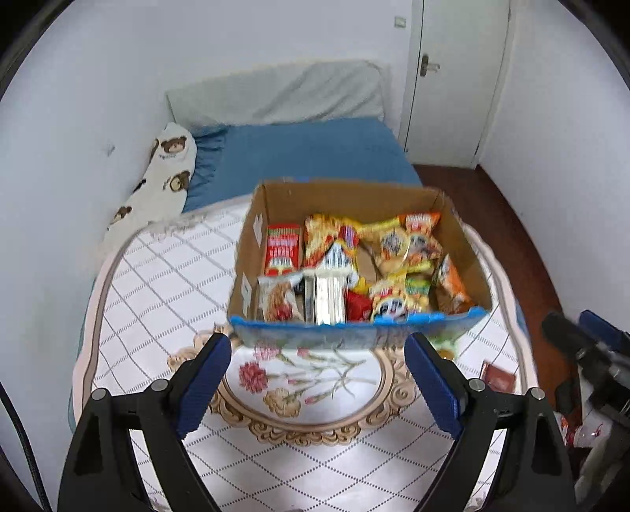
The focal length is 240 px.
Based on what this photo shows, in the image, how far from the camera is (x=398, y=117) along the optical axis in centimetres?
147.6

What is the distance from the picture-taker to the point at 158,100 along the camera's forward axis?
3.477 feet

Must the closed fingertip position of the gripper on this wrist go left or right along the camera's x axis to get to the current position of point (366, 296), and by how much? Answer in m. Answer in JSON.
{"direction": "right", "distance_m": 0.072}

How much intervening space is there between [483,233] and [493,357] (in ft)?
4.84

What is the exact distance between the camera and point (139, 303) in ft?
1.09

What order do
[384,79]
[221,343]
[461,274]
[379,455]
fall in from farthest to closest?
1. [384,79]
2. [461,274]
3. [379,455]
4. [221,343]

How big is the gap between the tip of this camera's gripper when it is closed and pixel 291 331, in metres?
0.13

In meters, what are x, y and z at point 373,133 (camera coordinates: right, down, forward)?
(0.355, -0.795, 1.289)

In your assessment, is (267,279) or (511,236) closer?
(267,279)

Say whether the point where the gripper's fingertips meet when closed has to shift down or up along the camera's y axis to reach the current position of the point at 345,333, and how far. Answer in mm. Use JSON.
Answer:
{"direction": "down", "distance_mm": 43}

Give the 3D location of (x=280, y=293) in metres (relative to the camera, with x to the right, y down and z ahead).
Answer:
(-0.045, 0.038, 0.317)

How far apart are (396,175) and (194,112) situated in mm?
1379

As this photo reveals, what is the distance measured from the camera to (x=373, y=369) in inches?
12.20

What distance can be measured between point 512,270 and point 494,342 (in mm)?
1380

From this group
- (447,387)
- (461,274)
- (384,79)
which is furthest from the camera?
(384,79)

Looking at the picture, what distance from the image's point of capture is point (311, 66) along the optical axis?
1.13m

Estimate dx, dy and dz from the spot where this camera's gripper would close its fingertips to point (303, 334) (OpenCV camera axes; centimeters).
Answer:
(-1.2, 4.3, 13.2)

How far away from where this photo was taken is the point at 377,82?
3.955 feet

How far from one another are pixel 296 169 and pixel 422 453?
1.17 m

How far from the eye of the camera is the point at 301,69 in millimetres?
1147

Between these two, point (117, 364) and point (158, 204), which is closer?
point (117, 364)

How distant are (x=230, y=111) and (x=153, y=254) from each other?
54.67 inches

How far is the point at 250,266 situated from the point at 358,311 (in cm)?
16.3

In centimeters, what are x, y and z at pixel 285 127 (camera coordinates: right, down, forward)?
(-18.5, -87.4, 136.0)

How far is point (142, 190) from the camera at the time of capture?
0.97 m

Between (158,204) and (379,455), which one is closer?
(379,455)

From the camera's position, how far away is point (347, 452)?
0.25 metres
